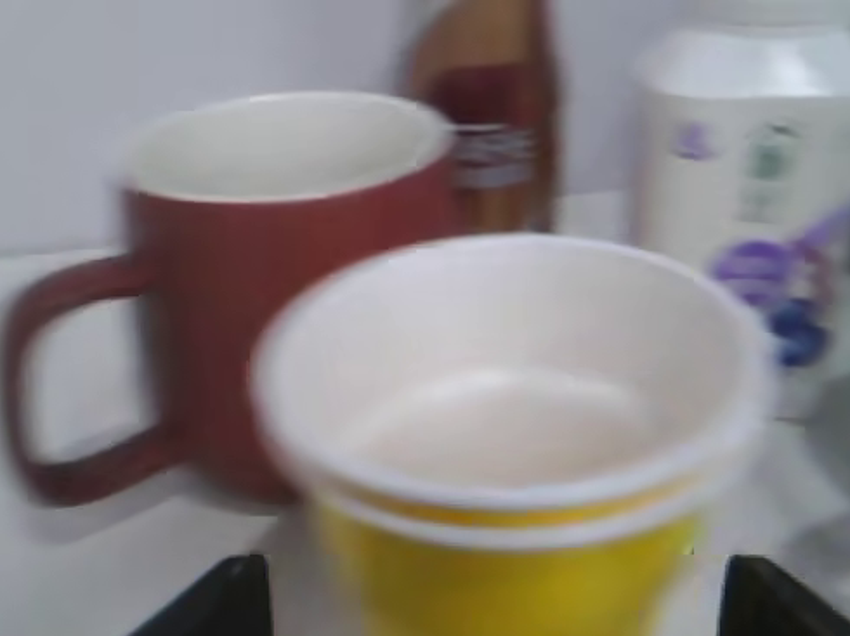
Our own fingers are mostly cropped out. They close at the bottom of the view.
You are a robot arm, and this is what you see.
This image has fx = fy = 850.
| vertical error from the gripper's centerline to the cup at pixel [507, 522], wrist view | up: 0.02 metres |
